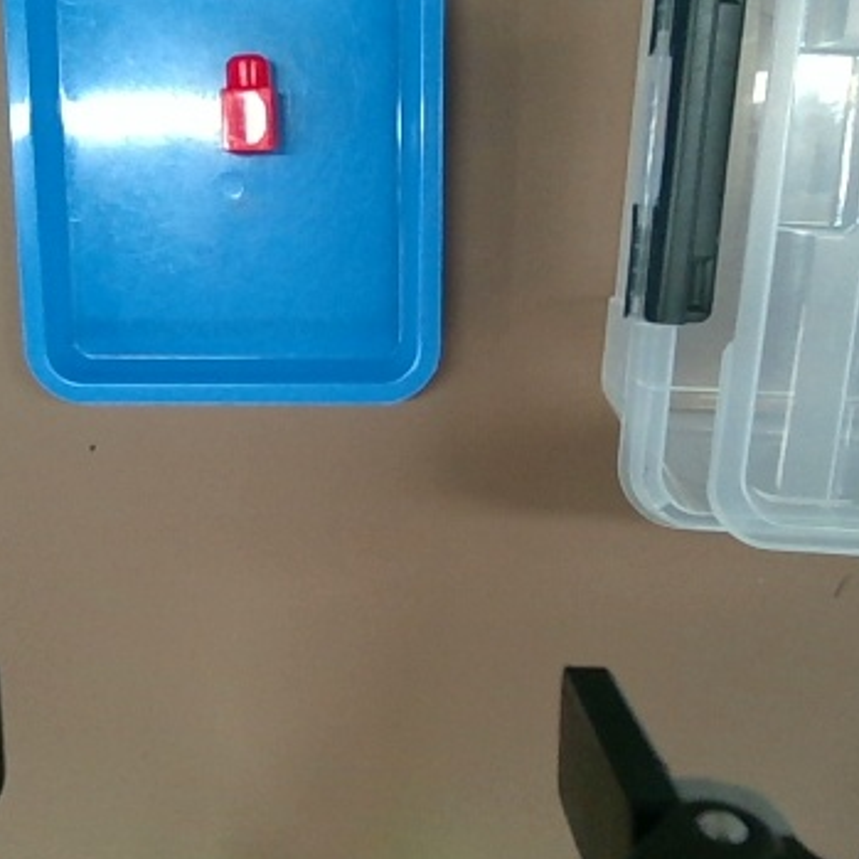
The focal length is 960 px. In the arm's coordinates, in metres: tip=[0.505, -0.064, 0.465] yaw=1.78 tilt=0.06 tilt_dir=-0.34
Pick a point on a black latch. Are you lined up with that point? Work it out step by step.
Black latch: at (692, 158)
Spot straight below the gripper: (348, 357)
Error right in the picture ≈ 0.164 m
Error up in the picture ≈ 0.112 m
Picture right, in the arm's axes = (cos(yaw), sin(yaw)) = (cos(1.78), sin(1.78)) = (-0.208, 0.978)
Picture up, in the arm's axes = (-sin(yaw), cos(yaw)) = (-0.978, -0.208)
Move = error right × picture right + error up × picture up = 0.164 × (-0.208, 0.978) + 0.112 × (-0.978, -0.208) = (-0.144, 0.137) m
Target = tip + move = (0.505, -0.064) + (-0.144, 0.137) = (0.361, 0.073) m
Length of the move = √((-0.144)² + 0.137²) = 0.199 m
Lined up (within 0.02 m)? 0.199 ≥ 0.02, so no
